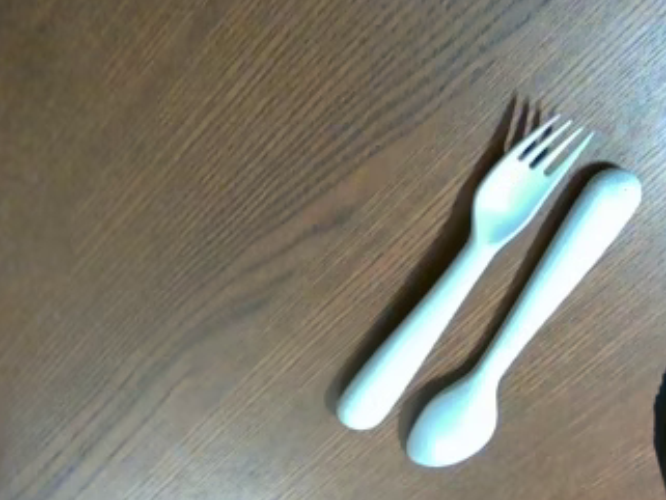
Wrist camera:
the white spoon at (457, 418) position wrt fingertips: right 0.068 meters, down 0.149 meters, forward 0.147 meters
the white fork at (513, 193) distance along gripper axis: 0.156 meters
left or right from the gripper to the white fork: right
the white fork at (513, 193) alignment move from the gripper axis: right 0.081 meters, down 0.045 meters
